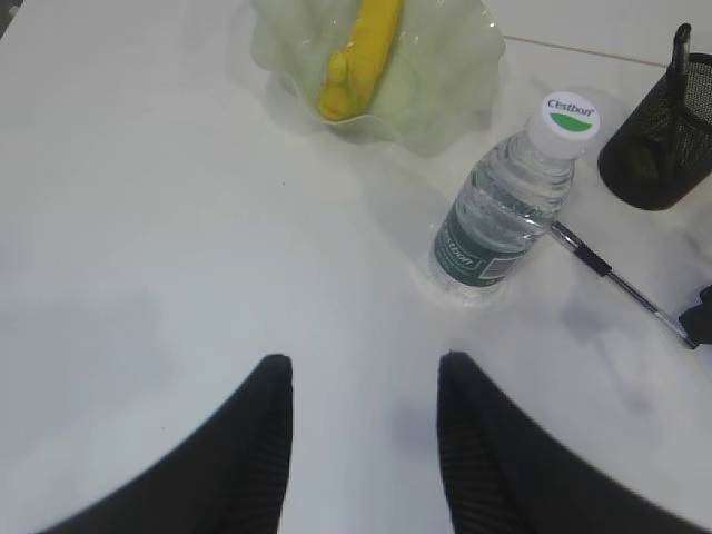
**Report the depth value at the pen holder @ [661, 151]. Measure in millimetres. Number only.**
434

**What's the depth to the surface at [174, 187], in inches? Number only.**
16.9

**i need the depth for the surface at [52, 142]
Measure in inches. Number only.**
17.1

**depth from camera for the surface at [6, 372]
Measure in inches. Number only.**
13.7

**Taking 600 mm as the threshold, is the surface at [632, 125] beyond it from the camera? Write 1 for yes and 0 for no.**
0

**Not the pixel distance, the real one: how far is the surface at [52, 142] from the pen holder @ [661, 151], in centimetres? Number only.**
47.8

